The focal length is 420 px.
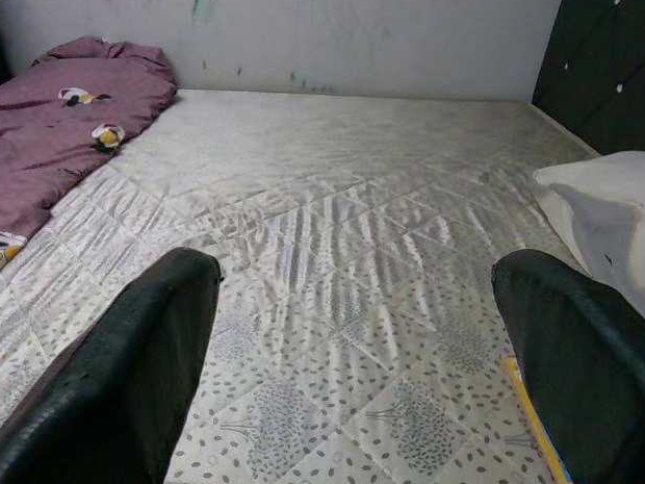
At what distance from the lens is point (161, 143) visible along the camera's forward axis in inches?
42.62

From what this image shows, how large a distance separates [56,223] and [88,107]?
22.12 inches

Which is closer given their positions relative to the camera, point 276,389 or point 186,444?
point 186,444

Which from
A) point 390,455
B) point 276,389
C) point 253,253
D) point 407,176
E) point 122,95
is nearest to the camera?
point 390,455

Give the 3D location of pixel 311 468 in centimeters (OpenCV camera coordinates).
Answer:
(-1.1, 22.2, 41.9)

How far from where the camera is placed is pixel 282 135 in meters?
1.150

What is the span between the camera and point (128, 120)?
1.135 meters

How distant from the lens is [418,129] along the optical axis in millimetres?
1228

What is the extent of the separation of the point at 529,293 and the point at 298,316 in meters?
0.516

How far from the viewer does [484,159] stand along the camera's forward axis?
1.071m

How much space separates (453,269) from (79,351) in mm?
677

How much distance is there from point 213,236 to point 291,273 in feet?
0.561

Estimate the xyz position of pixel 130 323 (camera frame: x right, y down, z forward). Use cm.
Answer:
(-3.0, 1.3, 6.7)

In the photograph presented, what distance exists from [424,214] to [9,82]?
1258mm

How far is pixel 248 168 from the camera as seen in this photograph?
0.980m

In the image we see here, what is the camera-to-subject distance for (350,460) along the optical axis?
0.427 meters

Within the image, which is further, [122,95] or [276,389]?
[122,95]

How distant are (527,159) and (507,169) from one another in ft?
0.326

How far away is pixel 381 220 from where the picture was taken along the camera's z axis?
0.807 metres

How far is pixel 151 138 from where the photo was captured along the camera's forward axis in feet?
3.632

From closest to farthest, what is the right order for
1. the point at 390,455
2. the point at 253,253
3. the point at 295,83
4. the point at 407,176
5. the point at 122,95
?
the point at 390,455 → the point at 253,253 → the point at 407,176 → the point at 122,95 → the point at 295,83

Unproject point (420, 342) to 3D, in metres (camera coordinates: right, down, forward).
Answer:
(0.128, 0.132, 0.557)
